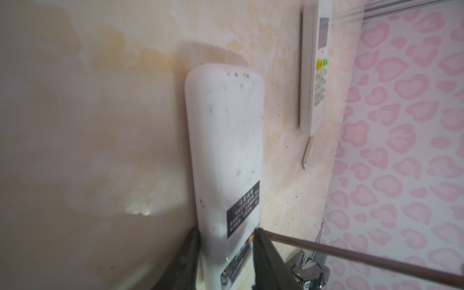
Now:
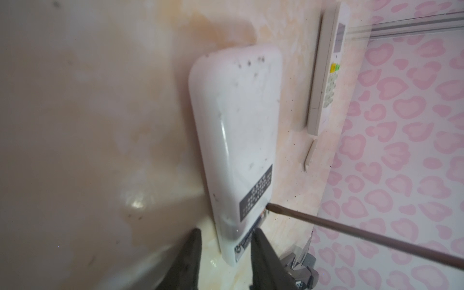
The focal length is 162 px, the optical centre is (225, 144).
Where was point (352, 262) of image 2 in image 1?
[365, 250]
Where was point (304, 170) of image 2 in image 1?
[303, 169]
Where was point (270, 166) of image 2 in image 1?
[257, 182]
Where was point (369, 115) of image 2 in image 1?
[370, 100]
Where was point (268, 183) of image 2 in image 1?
[256, 202]
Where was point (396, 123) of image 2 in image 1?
[398, 105]
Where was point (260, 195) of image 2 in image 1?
[248, 212]
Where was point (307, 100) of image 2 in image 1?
[296, 100]
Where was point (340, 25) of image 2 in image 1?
[322, 19]
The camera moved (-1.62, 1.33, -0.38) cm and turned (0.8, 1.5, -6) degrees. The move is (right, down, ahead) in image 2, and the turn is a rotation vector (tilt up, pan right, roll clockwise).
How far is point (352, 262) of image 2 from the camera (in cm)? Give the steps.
Match in image 1: (365, 250)
Lens distortion: small, but non-square pixels can throw off triangulation
Depth ≈ 59.5 cm
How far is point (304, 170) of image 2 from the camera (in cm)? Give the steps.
Match in image 1: (303, 169)
Lens distortion: small
Without the rotation = (303, 169) rotated by (-0.8, -1.5, 6) degrees = (295, 179)
Parallax in x = 295 - 304 = -9 px, too small to triangulate
Depth ≈ 27.6 cm
